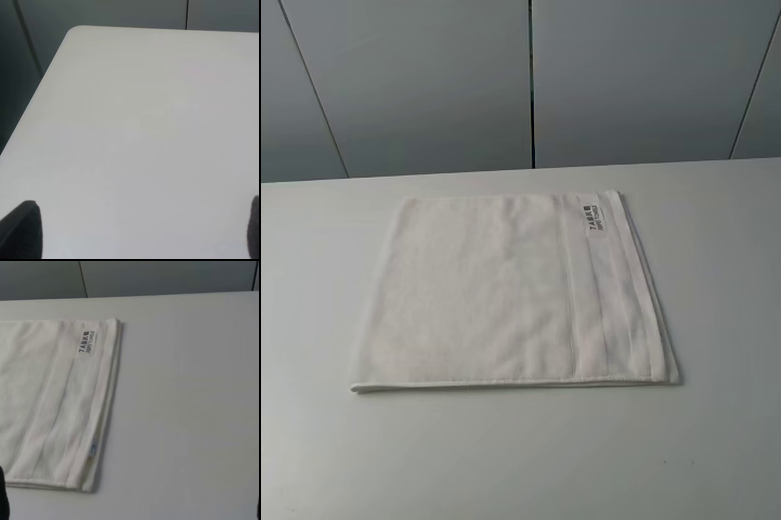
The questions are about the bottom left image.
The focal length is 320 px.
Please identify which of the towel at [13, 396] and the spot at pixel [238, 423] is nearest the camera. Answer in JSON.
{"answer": "spot at pixel [238, 423]"}

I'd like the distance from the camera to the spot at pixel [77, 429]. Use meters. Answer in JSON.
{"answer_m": 0.452}

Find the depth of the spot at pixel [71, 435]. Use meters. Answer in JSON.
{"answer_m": 0.447}

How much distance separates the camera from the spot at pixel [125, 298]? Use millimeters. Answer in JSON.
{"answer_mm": 660}

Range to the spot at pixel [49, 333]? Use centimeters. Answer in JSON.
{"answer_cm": 60.3}

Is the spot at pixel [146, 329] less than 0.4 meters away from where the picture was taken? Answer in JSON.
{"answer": false}

